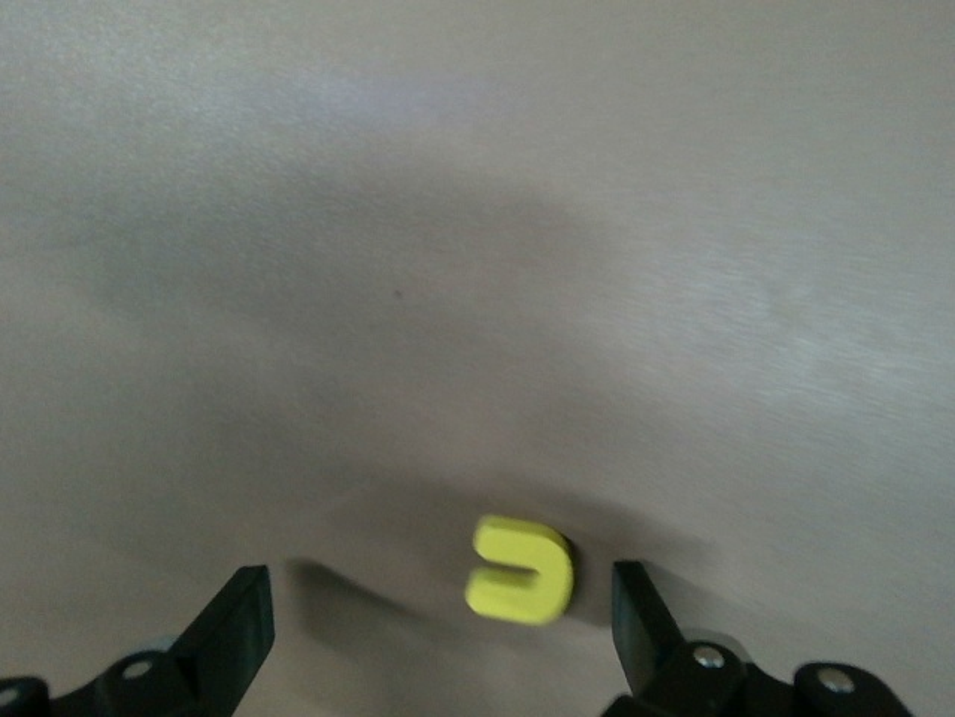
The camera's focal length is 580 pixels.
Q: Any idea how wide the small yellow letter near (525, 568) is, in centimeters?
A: 2 centimeters or so.
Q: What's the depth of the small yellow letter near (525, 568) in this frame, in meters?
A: Maybe 0.15 meters.
